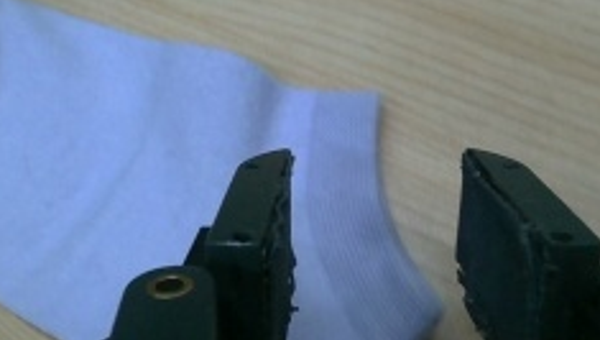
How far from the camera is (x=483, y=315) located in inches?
3.49

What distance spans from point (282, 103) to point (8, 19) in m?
0.098

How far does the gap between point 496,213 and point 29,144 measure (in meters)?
0.132

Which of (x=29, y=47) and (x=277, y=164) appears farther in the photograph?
(x=29, y=47)

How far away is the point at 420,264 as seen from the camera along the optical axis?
0.126 meters

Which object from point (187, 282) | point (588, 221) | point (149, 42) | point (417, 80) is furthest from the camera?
point (149, 42)

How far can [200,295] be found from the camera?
6.6cm

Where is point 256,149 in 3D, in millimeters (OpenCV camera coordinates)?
(-10, -5, 139)

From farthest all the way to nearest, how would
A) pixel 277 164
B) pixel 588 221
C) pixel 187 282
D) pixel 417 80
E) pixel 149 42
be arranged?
pixel 149 42, pixel 417 80, pixel 588 221, pixel 277 164, pixel 187 282

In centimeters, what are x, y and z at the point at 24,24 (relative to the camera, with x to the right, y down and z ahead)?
(-8.8, -4.7, 18.0)

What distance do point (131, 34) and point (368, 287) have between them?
107 mm

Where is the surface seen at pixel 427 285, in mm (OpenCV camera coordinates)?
(28, 25, 122)

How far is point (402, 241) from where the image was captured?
12.9cm

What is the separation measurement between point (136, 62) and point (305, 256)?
86 millimetres

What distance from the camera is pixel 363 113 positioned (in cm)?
14.4

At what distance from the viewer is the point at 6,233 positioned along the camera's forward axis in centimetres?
14.7

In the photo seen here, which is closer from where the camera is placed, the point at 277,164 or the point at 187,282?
the point at 187,282

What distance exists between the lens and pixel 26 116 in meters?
0.165

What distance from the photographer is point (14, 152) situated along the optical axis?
0.159 metres

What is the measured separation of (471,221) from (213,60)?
0.094 meters

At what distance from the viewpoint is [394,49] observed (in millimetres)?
154

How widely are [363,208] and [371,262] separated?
1.3 centimetres
